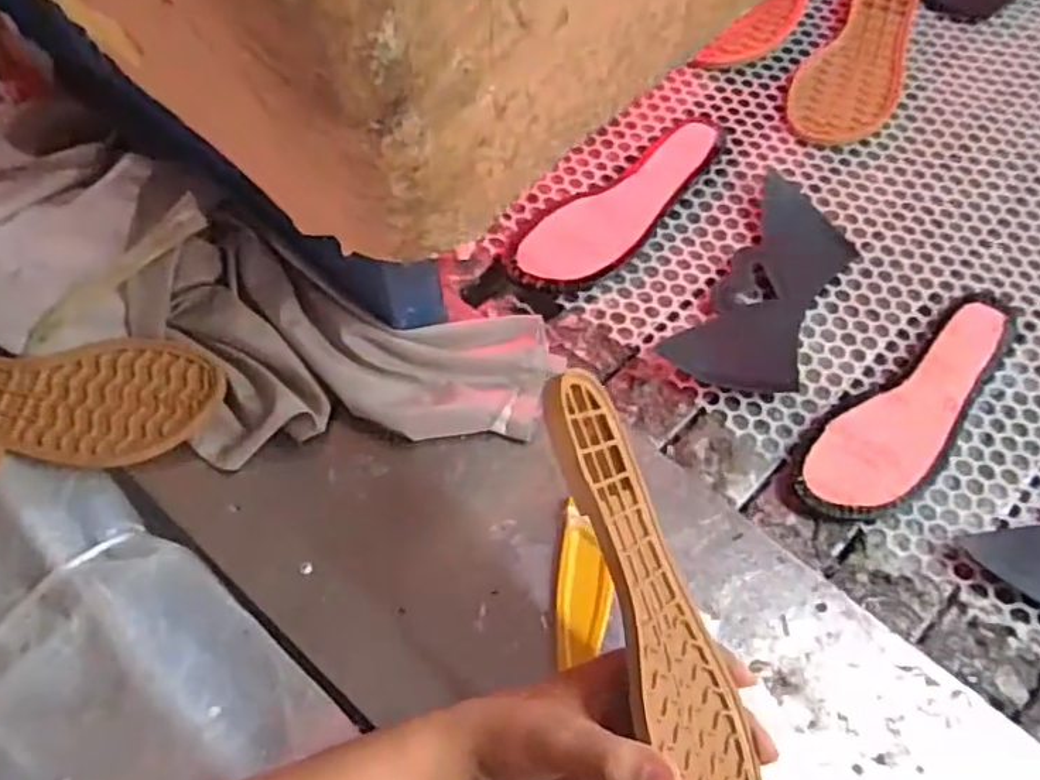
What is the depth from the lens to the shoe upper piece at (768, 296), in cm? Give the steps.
Edge pixels: (814, 205), (700, 384)
True size across the view ≈ 15.8 cm
Apparent size = sqrt((814 - 700)^2 + (384 - 205)^2) = 212 px
Focal length ≈ 790 px
Distance from the camera = focal length * true size / apparent size = 790 * 15.8 / 212 = 58.9 cm
